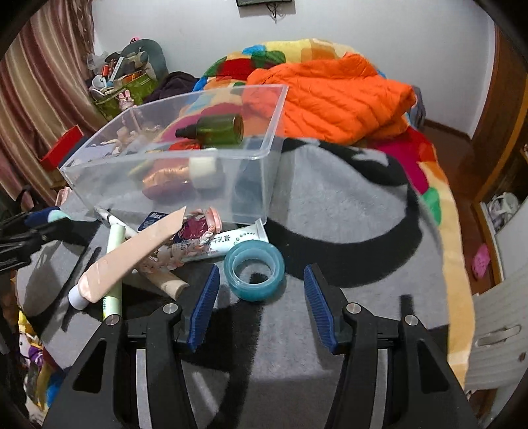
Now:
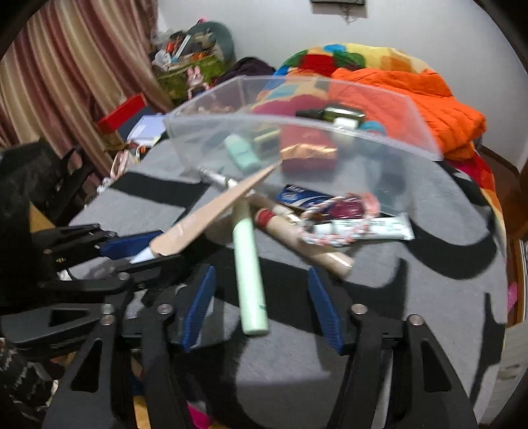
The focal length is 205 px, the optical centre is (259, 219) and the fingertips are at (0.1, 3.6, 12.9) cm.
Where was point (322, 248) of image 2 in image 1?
[159, 275]
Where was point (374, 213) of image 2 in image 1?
[214, 229]
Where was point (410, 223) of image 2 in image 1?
[265, 230]
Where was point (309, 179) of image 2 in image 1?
[172, 201]
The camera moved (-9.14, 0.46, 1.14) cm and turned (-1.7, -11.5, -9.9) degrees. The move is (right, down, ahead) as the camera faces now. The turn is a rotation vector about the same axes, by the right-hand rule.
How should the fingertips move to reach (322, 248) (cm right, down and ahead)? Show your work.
Match in image 1: (159, 275)
Lens distortion: too large to triangulate
Depth by eye: about 12.8 cm
Right of the camera: about 4.1 cm
Down from the camera: about 1.9 cm
Offset = (right, down, depth) - fingertips = (4.1, 1.9, 12.8) - (0.1, 3.6, 12.9) = (4.0, -1.7, -0.1) cm
Would closing now pinch that exact spot? maybe
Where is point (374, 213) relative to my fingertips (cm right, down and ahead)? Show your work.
Match in image 1: (214, 229)
Lens distortion: too large to triangulate
Depth by eye: about 14.0 cm
Right of the camera: about 8.9 cm
Down from the camera: about -0.4 cm
Offset = (right, down, depth) - fingertips = (8.9, -0.4, 14.0) - (0.1, 3.6, 12.9) = (8.8, -4.0, 1.1) cm
Would closing now pinch that exact spot? no
